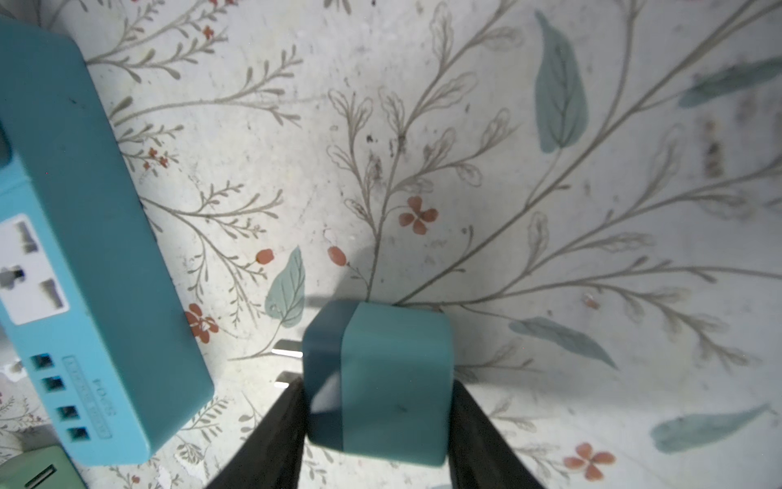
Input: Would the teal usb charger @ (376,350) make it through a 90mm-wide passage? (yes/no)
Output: Yes.
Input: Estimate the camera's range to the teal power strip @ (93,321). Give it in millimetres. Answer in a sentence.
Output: The camera's distance to the teal power strip @ (93,321) comes out to 95mm.
